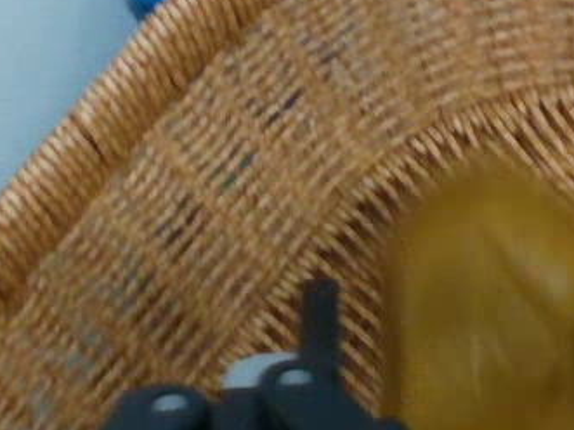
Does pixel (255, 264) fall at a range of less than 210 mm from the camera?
No

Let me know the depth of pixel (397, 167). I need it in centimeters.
I'd estimate 29.6 cm.

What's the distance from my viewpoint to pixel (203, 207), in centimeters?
About 27.5 cm.

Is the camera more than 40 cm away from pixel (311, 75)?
No

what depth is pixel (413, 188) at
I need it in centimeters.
Its depth is about 29.2 cm.

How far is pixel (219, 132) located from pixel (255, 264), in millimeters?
Somewhere around 38 mm.

